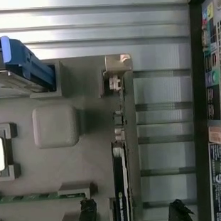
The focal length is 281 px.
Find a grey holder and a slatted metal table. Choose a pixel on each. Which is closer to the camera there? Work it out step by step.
Grey holder: pixel (56, 129), depth ~ 18.8 cm
Slatted metal table: pixel (37, 0), depth ~ 33.0 cm
Depths: 18.8 < 33.0
Closer to the camera: grey holder
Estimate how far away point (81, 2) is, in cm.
33.1
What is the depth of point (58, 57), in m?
0.333
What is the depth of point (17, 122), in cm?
32.6
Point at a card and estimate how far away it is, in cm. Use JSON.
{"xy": [121, 192], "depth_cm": 25.8}
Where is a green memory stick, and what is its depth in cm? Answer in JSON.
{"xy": [23, 199], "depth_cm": 31.3}
